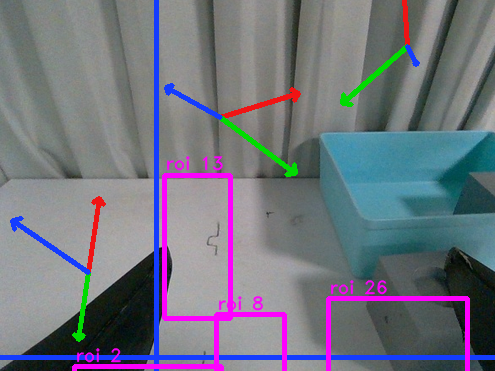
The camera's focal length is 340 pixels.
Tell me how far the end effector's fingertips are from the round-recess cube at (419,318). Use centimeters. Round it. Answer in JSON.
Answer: {"result_cm": 23}
